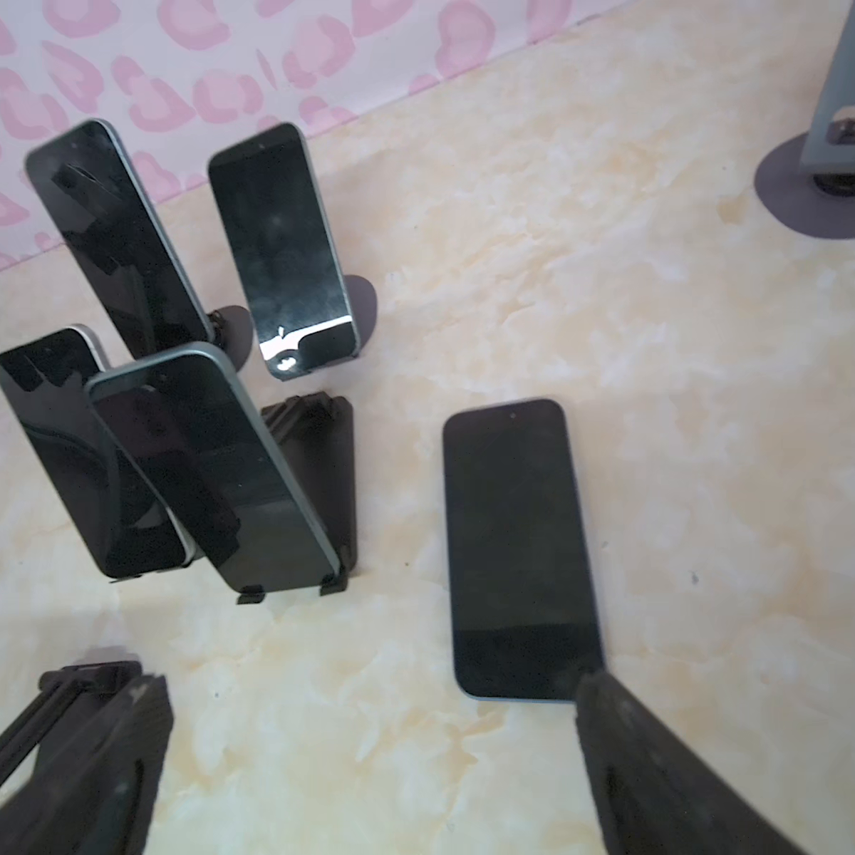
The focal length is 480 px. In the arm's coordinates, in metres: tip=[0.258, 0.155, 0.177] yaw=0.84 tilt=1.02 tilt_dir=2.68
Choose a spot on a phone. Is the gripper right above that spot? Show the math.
Phone: at (516, 547)
Going straight down, the gripper lands at: (500, 706)
Error right in the picture ≈ 0.019 m
Error up in the picture ≈ 0.068 m
Picture right, in the arm's axes = (cos(yaw), sin(yaw)) = (cos(0.84), sin(0.84)) = (0.667, 0.745)
Picture up, in the arm's axes = (-sin(yaw), cos(yaw)) = (-0.745, 0.667)
Move = error right × picture right + error up × picture up = 0.019 × (0.667, 0.745) + 0.068 × (-0.745, 0.667) = (-0.038, 0.060) m
Goal = tip + move = (0.258, 0.155) + (-0.038, 0.060) = (0.220, 0.215) m
Length of the move = √((-0.038)² + 0.060²) = 0.071 m
Lined up (within 0.02 m)? 0.071 ≥ 0.02, so no
